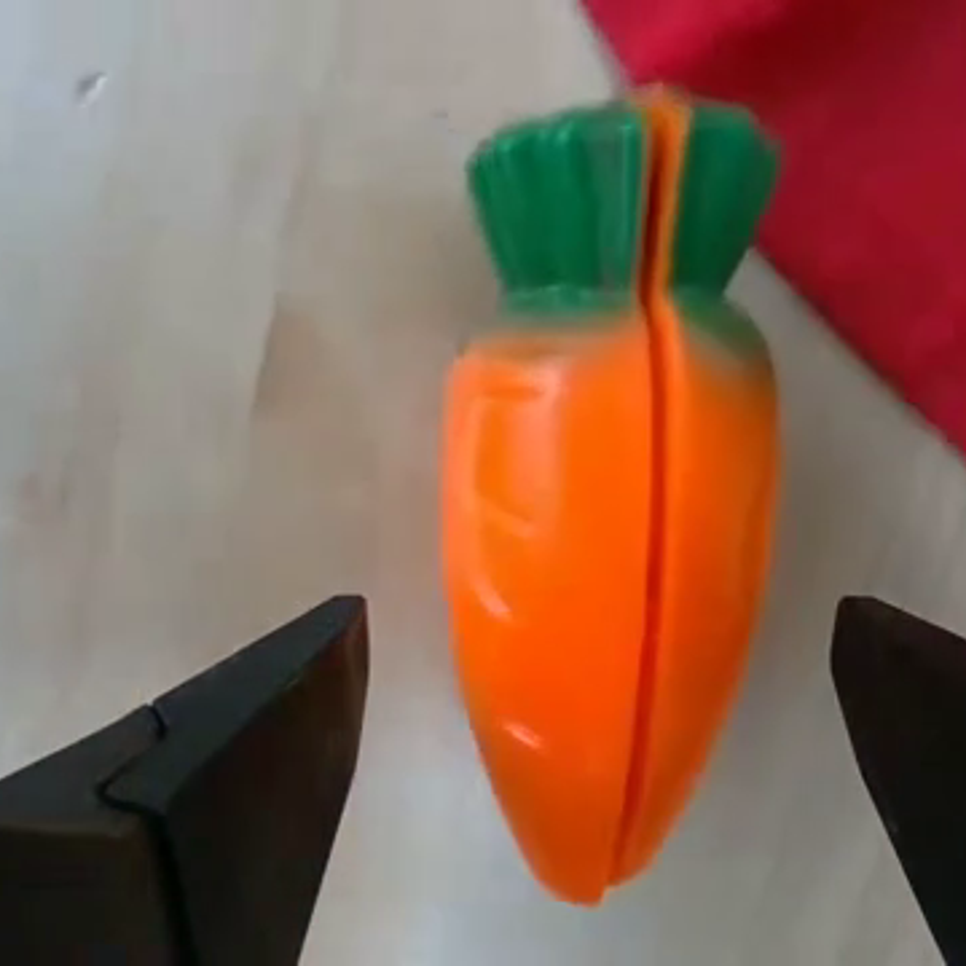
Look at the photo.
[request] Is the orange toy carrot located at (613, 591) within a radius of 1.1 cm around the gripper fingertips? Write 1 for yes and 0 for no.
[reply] 0
